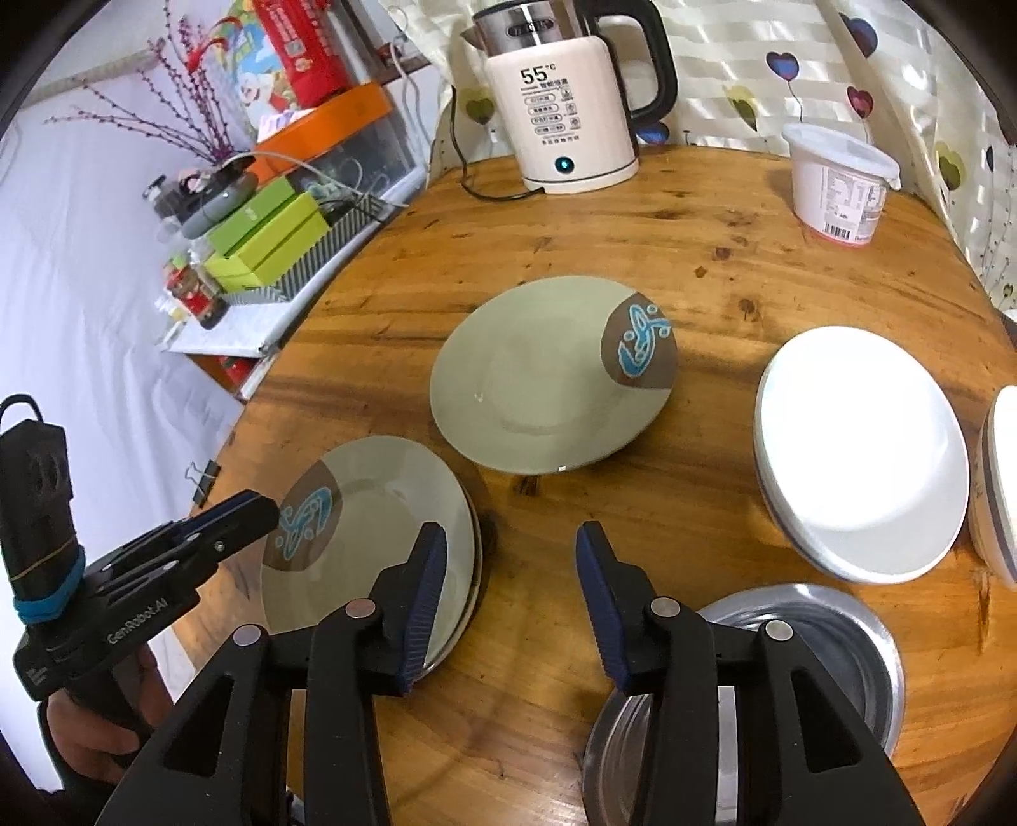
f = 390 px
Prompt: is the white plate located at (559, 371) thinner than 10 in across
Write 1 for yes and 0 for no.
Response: 1

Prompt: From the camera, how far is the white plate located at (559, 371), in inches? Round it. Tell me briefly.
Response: The white plate located at (559, 371) is at a depth of 9 in.

